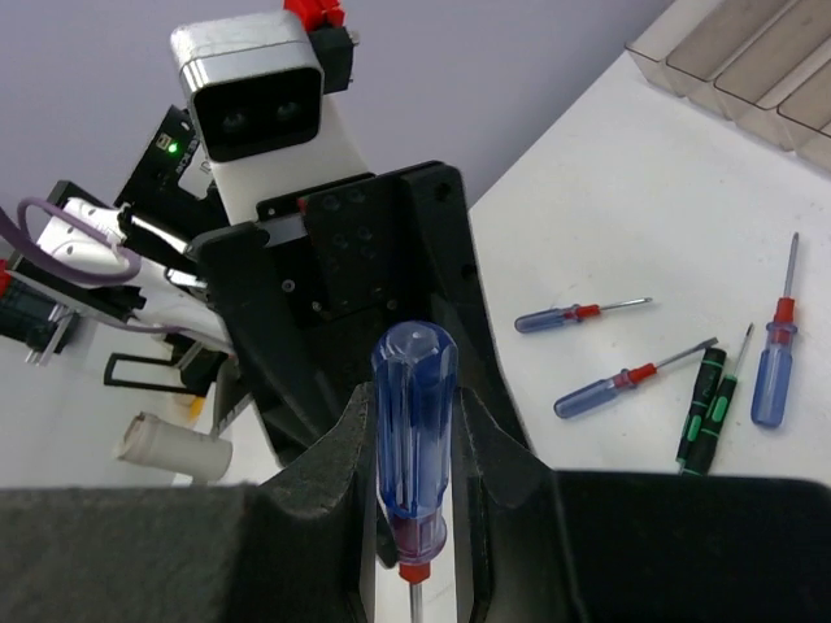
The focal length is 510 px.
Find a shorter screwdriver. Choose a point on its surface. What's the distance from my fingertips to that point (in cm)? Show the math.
Where the fingertips would meet: at (414, 395), depth ≈ 14.9 cm
Shorter screwdriver: at (604, 390), depth ≈ 47.6 cm
Forward = object depth − fingertip depth = 47.6 − 14.9 = 32.7 cm
Right of the fingertips ≈ 17.2 cm
Down from the fingertips ≈ 4.7 cm
Total distance = √(forward² + right² + down²) = √(32.7² + 17.2² + 4.7²) = 37.2 cm
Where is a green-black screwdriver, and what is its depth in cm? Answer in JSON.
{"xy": [699, 460], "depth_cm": 39.1}
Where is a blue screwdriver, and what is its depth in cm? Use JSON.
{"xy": [774, 364], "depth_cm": 38.0}
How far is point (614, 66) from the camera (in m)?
0.684
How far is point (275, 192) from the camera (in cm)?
19.2
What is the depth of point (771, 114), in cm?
42.4
